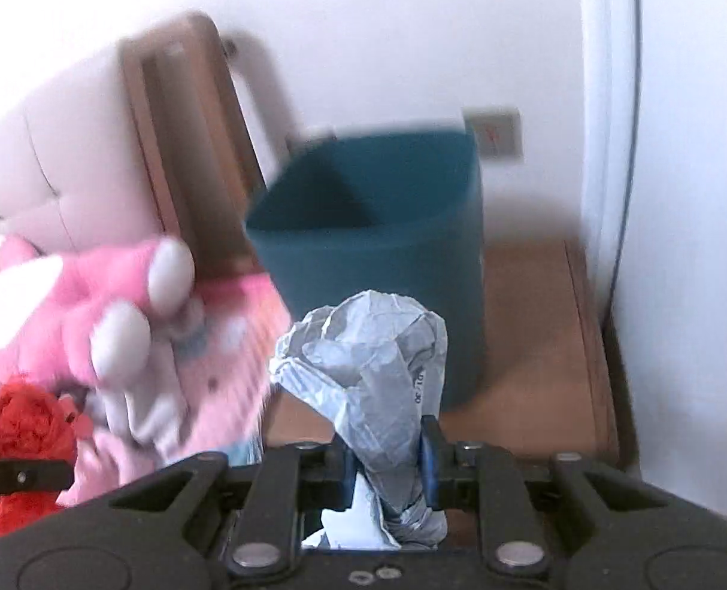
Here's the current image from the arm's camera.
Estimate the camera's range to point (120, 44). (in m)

0.519 meters

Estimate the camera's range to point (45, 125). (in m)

0.583 meters

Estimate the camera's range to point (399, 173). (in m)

0.535 meters

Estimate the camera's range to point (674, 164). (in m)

0.374 meters

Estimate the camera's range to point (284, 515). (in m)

0.065 meters

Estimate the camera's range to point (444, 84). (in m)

0.590 meters

